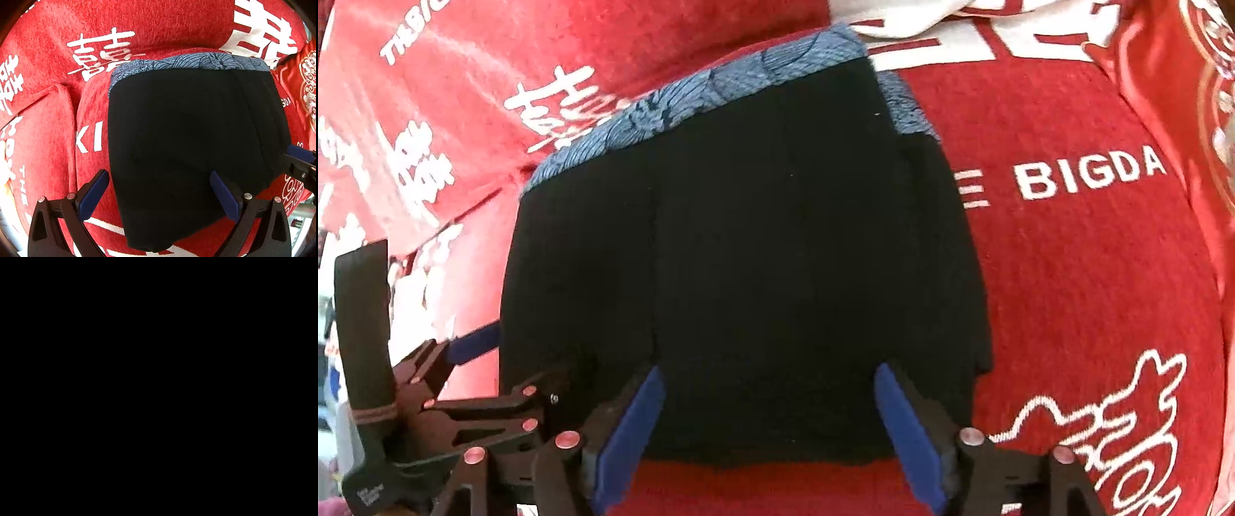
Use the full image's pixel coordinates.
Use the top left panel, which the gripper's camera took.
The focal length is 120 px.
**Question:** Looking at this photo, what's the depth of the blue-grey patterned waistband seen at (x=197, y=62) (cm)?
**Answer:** 11.9 cm.

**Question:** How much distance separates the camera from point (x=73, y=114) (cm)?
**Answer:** 21.3 cm.

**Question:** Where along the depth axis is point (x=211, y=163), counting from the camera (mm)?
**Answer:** 98 mm.

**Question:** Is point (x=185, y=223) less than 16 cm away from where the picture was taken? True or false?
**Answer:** True.

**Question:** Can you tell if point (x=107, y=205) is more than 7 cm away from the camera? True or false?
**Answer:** True.

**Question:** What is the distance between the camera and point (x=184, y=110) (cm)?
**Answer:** 10.7 cm.

